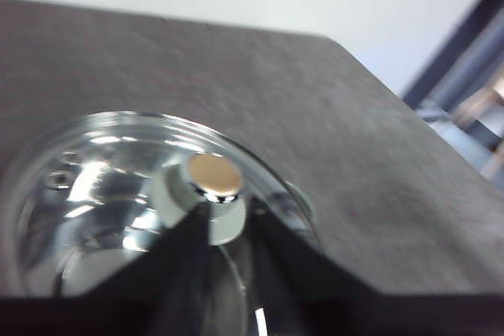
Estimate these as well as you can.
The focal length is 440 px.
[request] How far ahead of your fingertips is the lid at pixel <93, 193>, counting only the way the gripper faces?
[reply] Roughly 19.8 centimetres ahead of the tips.
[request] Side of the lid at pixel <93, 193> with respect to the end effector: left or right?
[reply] From what I can see, left.
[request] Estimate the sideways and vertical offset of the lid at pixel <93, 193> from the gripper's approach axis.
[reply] The gripper should go 11.1 centimetres left and 10.5 centimetres down.
